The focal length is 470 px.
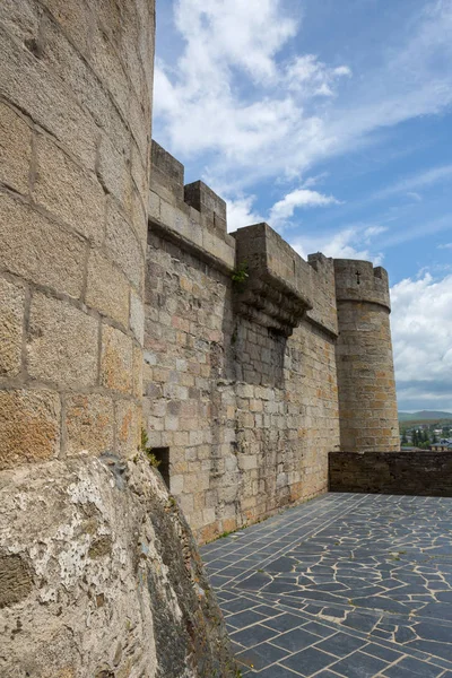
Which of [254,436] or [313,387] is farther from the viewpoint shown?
[313,387]

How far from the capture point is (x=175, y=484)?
509 cm

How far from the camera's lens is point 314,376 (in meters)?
9.90

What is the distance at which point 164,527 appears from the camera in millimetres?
2012

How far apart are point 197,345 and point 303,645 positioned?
3.45m

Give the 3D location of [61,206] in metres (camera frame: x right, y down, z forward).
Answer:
(-0.48, -0.39, 1.39)

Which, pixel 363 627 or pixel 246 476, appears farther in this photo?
pixel 246 476

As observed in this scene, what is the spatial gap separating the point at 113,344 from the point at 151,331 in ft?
10.7

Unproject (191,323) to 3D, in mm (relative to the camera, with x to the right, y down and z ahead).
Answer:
(-413, -183, 5637)

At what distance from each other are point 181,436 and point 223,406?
3.34ft

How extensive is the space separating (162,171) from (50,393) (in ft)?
14.7

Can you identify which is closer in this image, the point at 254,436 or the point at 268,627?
the point at 268,627

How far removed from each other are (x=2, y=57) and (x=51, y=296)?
620 millimetres

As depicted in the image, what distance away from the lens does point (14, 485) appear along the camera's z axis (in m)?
1.11

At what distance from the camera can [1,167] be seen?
46.2 inches

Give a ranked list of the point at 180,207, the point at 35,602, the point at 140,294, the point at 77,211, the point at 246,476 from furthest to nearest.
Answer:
the point at 246,476, the point at 180,207, the point at 140,294, the point at 77,211, the point at 35,602

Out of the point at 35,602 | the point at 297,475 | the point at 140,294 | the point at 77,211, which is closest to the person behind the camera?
the point at 35,602

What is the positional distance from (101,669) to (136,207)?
169 cm

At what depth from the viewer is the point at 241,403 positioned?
6.55 metres

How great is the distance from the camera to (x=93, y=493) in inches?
54.2

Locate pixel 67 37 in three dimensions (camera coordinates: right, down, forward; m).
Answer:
(-0.49, -0.93, 1.45)

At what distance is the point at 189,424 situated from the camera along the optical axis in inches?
212

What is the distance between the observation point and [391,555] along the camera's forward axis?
4996mm
